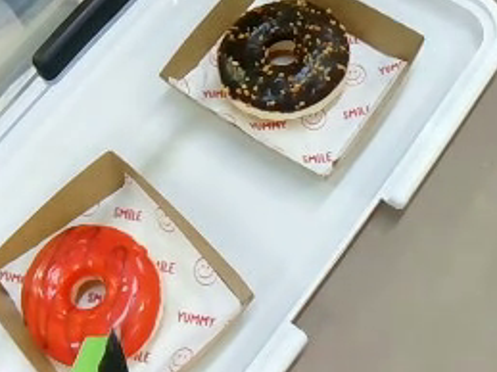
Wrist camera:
* **required jaw opening for the chocolate donut @ (269, 87):** 9.1 centimetres.
